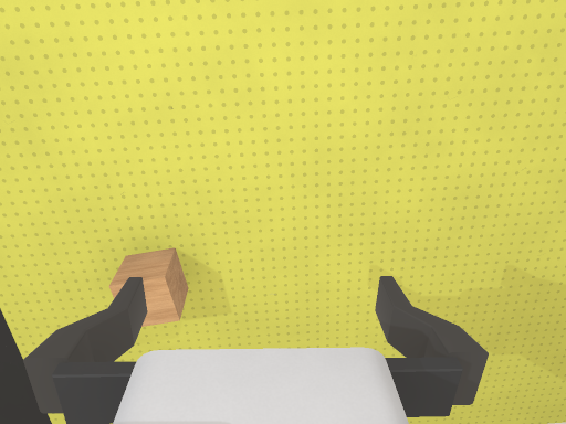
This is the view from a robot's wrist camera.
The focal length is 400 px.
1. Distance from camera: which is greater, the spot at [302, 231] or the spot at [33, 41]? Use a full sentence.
Between the spot at [33, 41] and the spot at [302, 231], the one that lies farther from the camera is the spot at [302, 231].
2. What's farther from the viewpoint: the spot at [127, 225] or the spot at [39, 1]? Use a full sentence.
From the camera's viewpoint, the farther of the spot at [127, 225] and the spot at [39, 1] is the spot at [127, 225].
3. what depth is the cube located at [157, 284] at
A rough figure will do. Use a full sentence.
The range from the camera to the cube located at [157, 284] is 31 cm.
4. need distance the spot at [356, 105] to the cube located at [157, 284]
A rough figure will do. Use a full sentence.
The Euclidean distance from the spot at [356, 105] to the cube located at [157, 284] measures 20 cm.
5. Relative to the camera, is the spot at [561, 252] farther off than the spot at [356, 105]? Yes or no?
Yes
